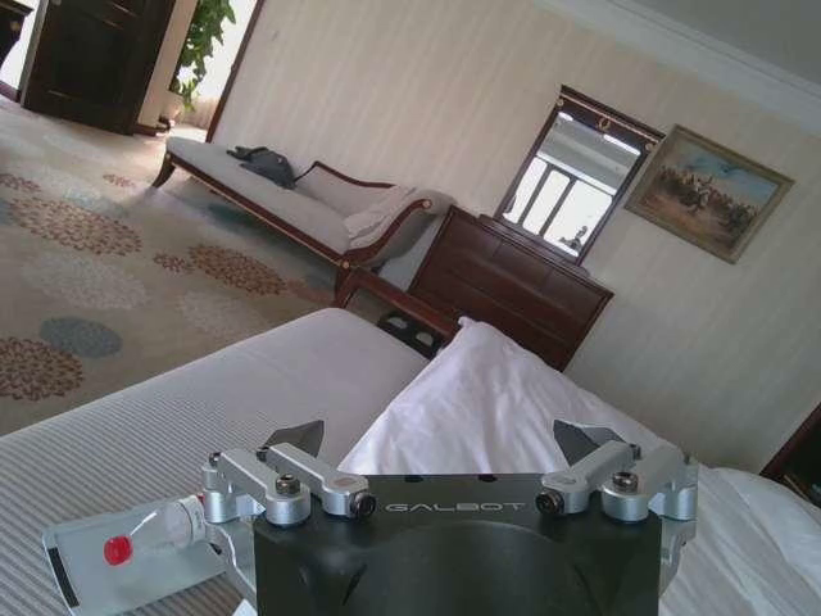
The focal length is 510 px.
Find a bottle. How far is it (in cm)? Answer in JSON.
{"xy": [172, 526], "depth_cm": 65.4}
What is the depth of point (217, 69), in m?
4.949
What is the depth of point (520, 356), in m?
1.700
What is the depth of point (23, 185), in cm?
247.9
